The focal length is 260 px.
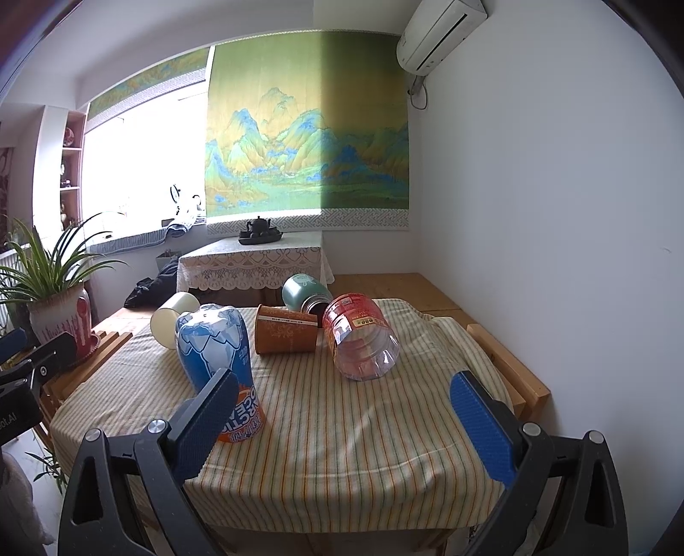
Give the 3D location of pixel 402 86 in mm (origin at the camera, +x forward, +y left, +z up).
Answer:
(1422, -429, 1515)

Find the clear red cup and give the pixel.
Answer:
[364,338]

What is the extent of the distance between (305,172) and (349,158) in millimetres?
317

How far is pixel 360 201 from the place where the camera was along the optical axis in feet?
5.683

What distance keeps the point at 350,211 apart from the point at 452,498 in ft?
5.785

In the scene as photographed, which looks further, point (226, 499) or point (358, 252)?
point (358, 252)

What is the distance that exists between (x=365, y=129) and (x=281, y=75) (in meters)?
0.751

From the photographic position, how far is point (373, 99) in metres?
1.460

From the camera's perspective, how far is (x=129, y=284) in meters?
1.732

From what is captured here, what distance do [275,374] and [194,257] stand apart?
40.44 inches

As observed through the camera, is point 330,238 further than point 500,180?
Yes

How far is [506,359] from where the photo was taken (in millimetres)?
370

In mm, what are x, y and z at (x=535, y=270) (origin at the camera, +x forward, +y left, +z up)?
(725, -656, 89)

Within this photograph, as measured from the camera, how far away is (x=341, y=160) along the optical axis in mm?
1623

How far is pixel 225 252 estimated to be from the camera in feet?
3.704

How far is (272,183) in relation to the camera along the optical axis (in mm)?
1644

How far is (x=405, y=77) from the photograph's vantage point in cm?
139.4

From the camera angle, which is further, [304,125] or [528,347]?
[304,125]
